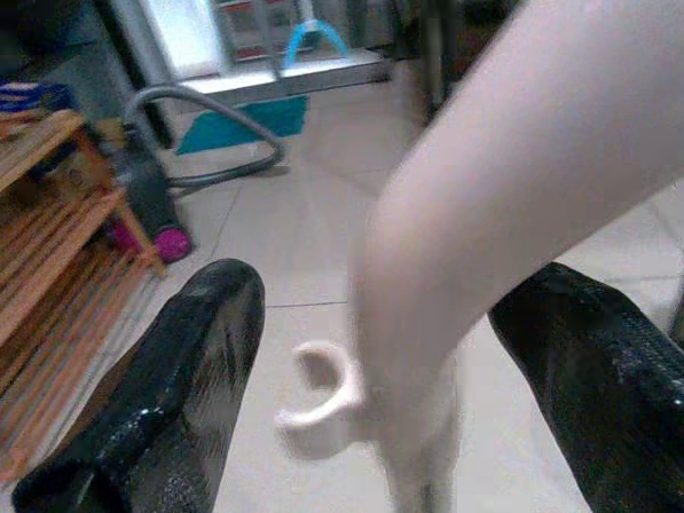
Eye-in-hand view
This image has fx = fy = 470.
[INFO] camera depth of the spot at pixel (589, 358): 7 centimetres
[INFO] range to the spot at pixel (591, 360): 7 centimetres
[INFO] depth to the spot at pixel (392, 279): 7 centimetres
